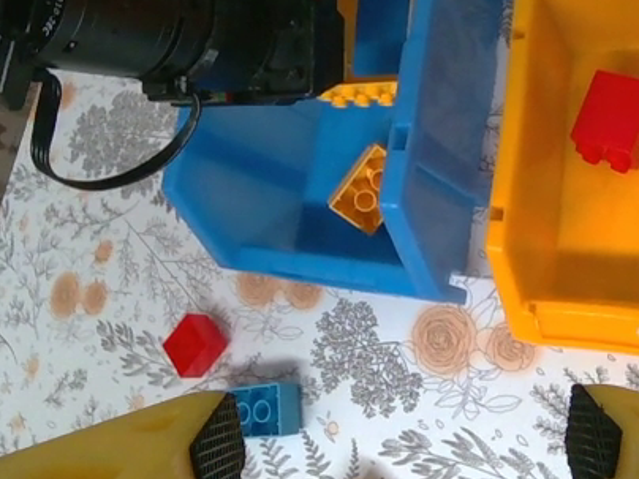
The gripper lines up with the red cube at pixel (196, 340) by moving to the left.
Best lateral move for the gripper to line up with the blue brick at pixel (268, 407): left.
